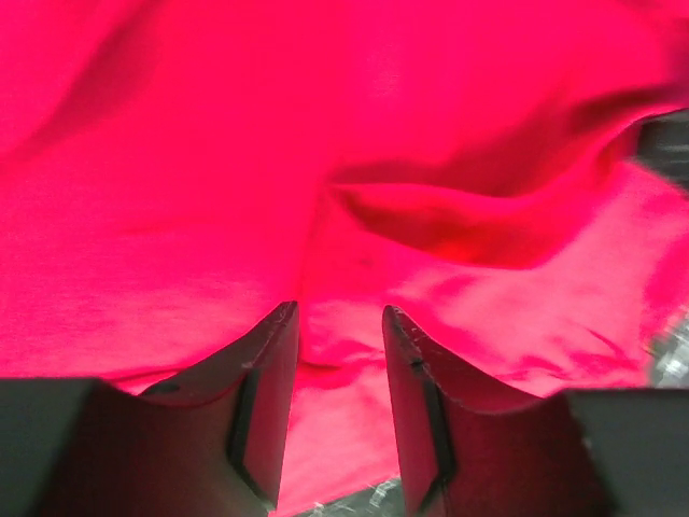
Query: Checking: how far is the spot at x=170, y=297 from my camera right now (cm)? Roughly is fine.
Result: 16 cm
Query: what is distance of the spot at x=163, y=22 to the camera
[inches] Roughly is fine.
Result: 5 in
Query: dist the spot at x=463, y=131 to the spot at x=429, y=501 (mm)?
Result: 128 mm
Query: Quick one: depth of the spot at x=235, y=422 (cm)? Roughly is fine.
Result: 7 cm
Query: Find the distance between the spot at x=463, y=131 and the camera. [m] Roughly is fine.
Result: 0.16 m
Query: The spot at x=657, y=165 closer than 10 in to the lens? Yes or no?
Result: Yes
